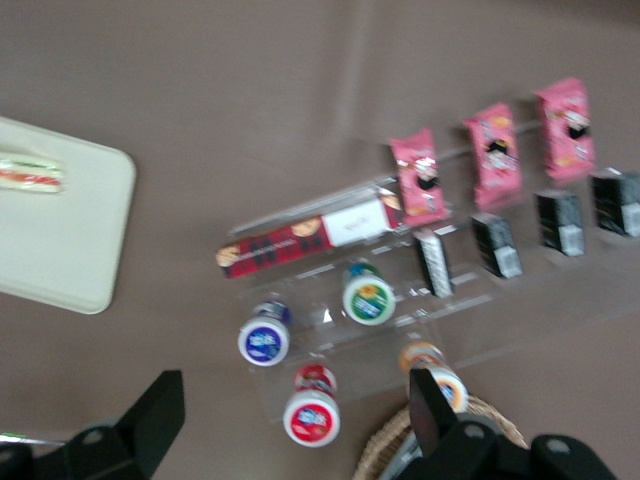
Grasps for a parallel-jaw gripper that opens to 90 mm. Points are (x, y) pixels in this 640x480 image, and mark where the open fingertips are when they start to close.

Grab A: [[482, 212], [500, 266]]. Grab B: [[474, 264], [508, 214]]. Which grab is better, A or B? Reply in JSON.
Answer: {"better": "B", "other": "finger_hits_object"}

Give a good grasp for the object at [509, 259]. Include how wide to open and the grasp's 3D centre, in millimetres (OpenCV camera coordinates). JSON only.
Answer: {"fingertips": [[463, 239], [525, 249]], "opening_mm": 79, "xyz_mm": [209, 4, 472]}

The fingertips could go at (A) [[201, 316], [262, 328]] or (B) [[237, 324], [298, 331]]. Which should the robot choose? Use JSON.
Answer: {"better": "B", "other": "finger_hits_object"}

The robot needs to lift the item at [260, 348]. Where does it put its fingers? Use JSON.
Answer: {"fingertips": [[237, 320], [296, 345]]}

